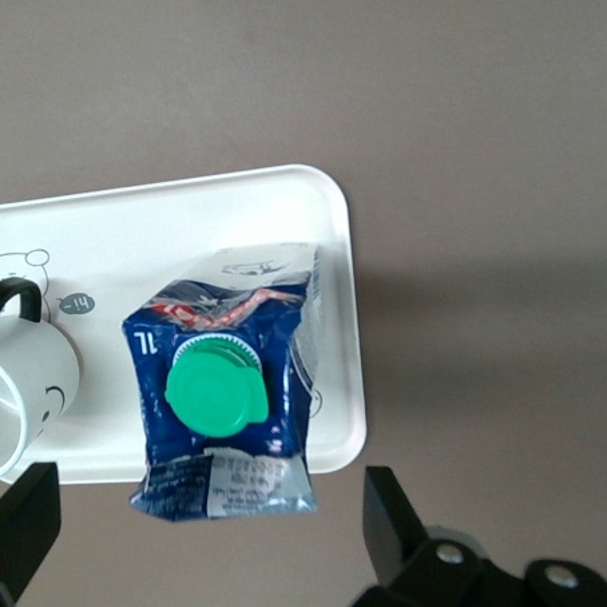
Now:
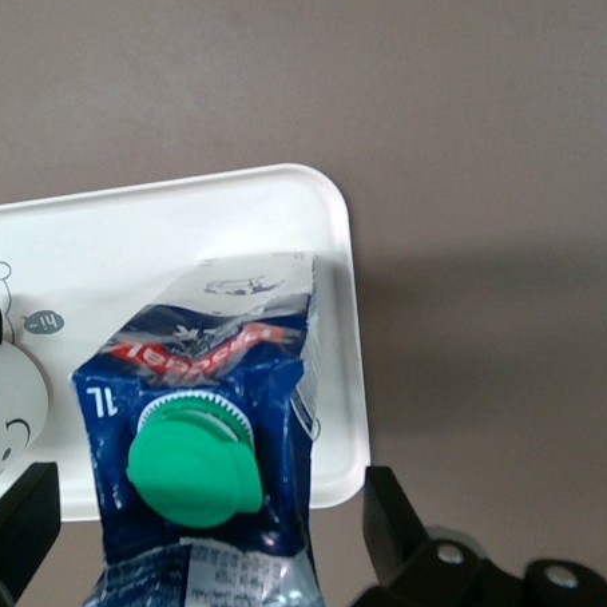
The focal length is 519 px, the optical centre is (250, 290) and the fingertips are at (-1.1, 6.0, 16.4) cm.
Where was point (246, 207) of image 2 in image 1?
[258, 203]
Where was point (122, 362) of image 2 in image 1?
[160, 315]
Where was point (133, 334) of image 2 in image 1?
[165, 299]
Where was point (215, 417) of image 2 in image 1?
[233, 352]
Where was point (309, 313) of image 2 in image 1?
[309, 288]
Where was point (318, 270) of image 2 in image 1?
[321, 260]
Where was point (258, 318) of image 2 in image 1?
[267, 286]
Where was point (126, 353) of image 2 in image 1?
[162, 309]
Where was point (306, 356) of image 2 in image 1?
[307, 324]
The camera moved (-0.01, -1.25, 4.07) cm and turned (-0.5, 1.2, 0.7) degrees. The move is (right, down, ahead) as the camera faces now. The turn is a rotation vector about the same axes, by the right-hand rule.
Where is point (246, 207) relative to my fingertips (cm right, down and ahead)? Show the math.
In image 1: (258, 203)
Lens distortion: small
Corrected for the turn = (258, 203) rotated by (0.5, -1.2, -0.7) degrees = (246, 198)
Parallax in y = 198 - 207 = -9 px, too small to triangulate
Depth by eye ≈ 30.3 cm
Right of the camera = (x - centre x) * depth / focal length = (246 - 250) * 30.3 / 519 = -0.2 cm
Down from the camera = (y - centre y) * depth / focal length = (207 - 290) * 30.3 / 519 = -4.8 cm
From the fingertips = (right, down, depth) - fingertips = (-0.2, -4.8, 30.3) - (-1.1, 6.0, 16.4) = (0.9, -10.8, 13.9) cm
Between the fingers? no
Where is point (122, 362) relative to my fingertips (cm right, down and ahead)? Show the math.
In image 1: (160, 315)
Lens distortion: small
Corrected for the turn = (160, 315) rotated by (0.5, -1.2, -0.7) degrees = (149, 312)
Parallax in y = 312 - 362 = -50 px
Pixels from centre = 312 - 290 = 22 px
Depth = (focal length * move down - pixels from centre * move ahead) / parallax = (519 * (-1.25) - 22 * 4.07) / (-50) = (-648.75 - 89.54) / (-50) = -738.29 / (-50) = 14.8 cm
Right of the camera = (x - centre x) * depth / focal length = (122 - 250) * 14.8 / 519 = -3.7 cm
Down from the camera = (y - centre y) * depth / focal length = (362 - 290) * 14.8 / 519 = 2.1 cm
From the fingertips = (right, down, depth) - fingertips = (-3.7, 2.1, 14.8) - (-1.1, 6.0, 16.4) = (-2.6, -3.9, -1.6) cm
Between the fingers? no
